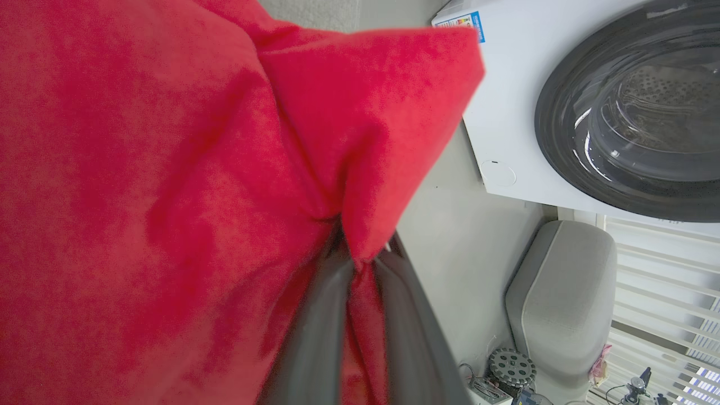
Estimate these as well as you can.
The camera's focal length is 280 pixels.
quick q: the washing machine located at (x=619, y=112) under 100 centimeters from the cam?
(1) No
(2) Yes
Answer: 2
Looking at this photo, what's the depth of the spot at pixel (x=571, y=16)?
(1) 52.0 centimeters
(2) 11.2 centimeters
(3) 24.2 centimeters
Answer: 1
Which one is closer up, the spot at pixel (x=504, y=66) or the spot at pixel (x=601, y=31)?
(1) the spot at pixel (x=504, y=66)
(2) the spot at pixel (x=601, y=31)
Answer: 2
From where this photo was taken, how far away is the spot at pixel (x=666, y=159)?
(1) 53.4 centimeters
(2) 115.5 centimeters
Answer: 1
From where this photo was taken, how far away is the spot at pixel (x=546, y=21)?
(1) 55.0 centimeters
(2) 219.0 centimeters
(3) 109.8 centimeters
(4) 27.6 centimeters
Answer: 1
